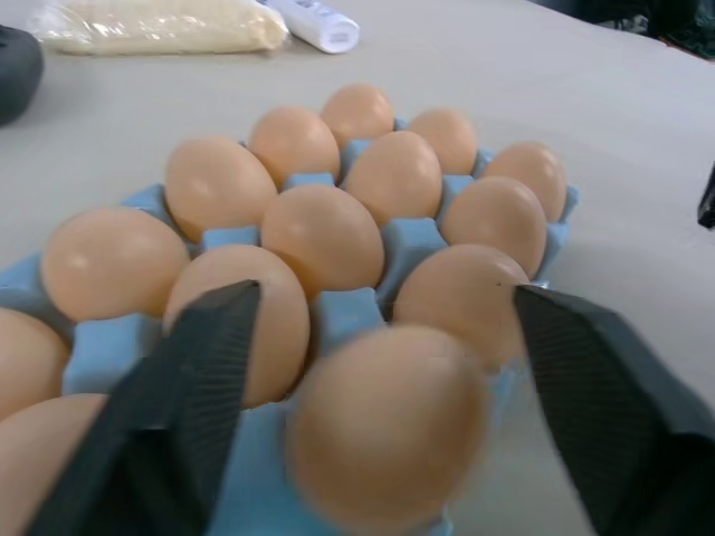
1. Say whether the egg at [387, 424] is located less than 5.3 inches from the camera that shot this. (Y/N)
Y.
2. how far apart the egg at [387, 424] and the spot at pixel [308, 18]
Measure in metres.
About 0.385 metres, straight-line.
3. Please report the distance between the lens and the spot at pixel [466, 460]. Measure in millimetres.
Roughly 88 millimetres.
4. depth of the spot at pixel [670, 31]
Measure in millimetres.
About 906 millimetres from the camera.
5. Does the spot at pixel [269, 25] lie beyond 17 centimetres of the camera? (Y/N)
Y.
